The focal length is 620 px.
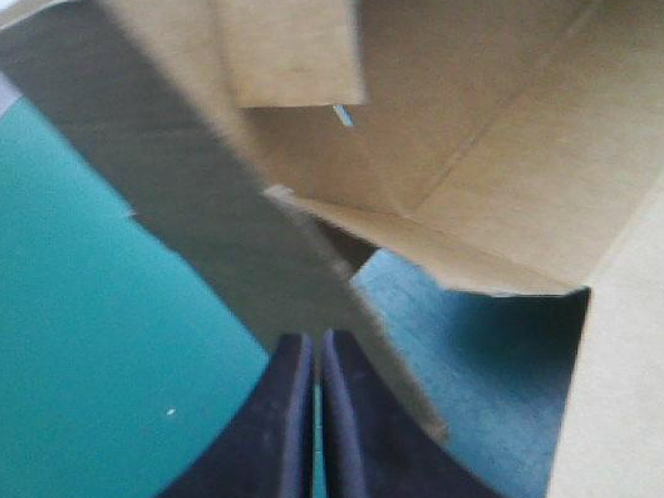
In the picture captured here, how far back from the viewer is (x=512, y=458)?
0.322m

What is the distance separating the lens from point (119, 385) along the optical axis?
418 mm

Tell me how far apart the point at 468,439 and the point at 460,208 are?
0.130 meters

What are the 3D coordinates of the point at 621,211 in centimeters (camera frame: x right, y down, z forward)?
(15.7, -2.1, 34.3)

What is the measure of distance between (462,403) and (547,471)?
50 millimetres

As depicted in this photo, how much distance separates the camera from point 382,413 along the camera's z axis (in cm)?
8.8

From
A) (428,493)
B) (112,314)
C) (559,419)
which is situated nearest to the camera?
(428,493)

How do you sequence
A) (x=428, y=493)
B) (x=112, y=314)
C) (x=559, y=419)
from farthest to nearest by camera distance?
(x=112, y=314)
(x=559, y=419)
(x=428, y=493)

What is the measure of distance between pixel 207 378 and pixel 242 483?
33.9 centimetres

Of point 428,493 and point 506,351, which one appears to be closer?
point 428,493

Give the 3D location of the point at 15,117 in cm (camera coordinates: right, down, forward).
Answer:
(-29.7, -12.4, 57.2)

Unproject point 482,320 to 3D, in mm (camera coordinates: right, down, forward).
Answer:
(83, 40, 352)

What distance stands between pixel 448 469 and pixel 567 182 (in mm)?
318

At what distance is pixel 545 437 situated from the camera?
1.052 feet

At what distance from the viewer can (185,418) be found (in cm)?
39.2

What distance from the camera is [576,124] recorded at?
37.5 centimetres

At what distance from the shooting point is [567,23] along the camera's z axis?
0.401 metres

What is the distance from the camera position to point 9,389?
1.474 ft

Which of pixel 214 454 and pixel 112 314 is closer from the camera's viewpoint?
pixel 214 454

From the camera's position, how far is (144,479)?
385 mm

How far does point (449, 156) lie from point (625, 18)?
14.4cm

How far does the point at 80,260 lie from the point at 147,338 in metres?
0.098

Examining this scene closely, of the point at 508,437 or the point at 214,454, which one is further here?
the point at 508,437
